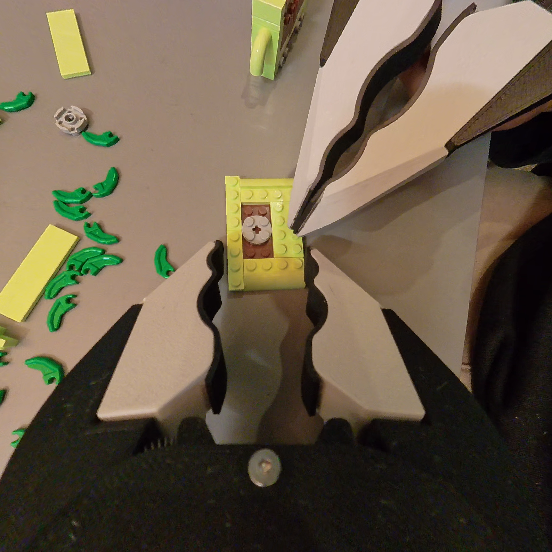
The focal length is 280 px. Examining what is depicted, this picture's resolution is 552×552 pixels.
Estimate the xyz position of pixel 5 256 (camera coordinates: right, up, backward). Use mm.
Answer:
(-137, 10, -139)

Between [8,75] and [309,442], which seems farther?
[8,75]

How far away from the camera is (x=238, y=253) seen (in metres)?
0.145

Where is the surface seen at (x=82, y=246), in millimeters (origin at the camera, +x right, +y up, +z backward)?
(-101, 15, -145)

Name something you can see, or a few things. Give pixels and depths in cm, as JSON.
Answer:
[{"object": "curved hook", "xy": [259, 54], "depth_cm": 15.4}, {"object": "grey round plate", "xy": [256, 227], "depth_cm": 15.2}, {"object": "small lime assembly", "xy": [267, 273], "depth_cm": 14.6}]

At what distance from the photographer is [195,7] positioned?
0.187m

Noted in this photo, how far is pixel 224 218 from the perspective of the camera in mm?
156

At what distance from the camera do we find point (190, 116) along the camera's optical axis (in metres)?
0.168

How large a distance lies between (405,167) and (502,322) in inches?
4.64

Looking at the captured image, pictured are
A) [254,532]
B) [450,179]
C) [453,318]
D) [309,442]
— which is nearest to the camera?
[254,532]

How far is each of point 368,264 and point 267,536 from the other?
137mm

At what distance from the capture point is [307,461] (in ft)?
0.167

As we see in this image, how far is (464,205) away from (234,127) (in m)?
0.148

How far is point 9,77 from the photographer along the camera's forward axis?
0.161m

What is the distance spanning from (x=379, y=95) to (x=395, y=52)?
0.321 feet

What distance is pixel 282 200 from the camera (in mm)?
156

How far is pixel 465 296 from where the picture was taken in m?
0.160

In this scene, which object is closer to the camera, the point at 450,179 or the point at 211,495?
the point at 211,495
